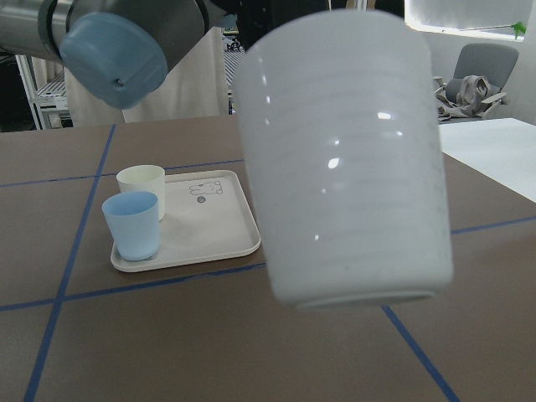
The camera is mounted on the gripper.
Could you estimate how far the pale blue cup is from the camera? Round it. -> approx. 53cm
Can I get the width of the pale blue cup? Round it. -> approx. 7cm
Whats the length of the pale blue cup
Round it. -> approx. 10cm
